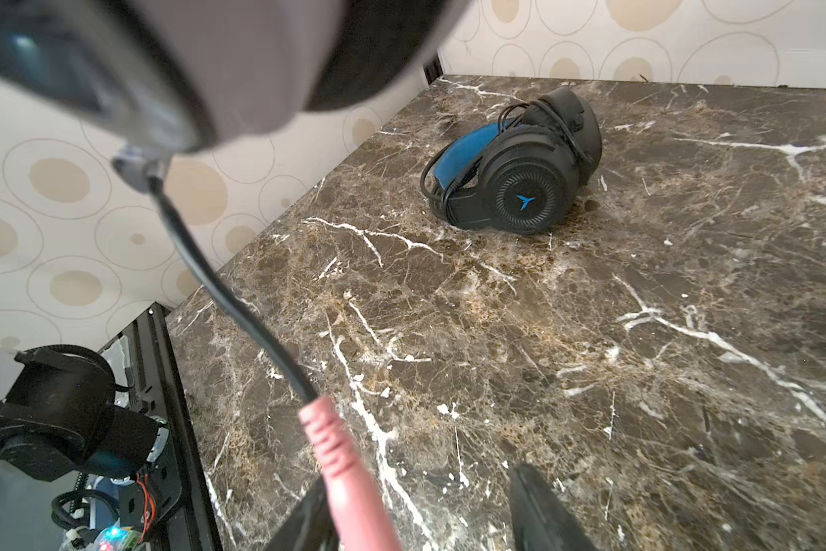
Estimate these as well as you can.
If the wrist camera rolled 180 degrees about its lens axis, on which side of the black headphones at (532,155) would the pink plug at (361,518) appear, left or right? right
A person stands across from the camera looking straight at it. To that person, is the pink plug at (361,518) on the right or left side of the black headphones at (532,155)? right
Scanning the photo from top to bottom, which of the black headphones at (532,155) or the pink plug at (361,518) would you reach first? the black headphones
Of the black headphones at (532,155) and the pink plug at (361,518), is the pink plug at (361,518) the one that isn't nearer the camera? no
